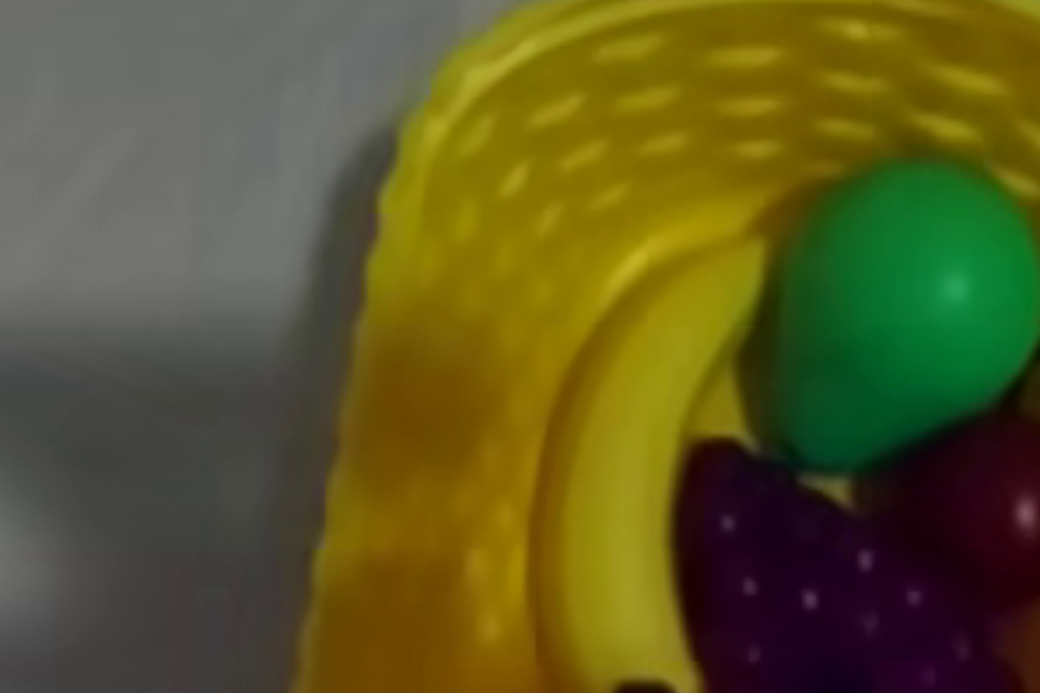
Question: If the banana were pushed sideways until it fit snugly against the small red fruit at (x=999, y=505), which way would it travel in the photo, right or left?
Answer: right

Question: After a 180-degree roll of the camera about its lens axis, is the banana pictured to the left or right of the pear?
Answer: right

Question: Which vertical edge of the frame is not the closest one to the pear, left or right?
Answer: left

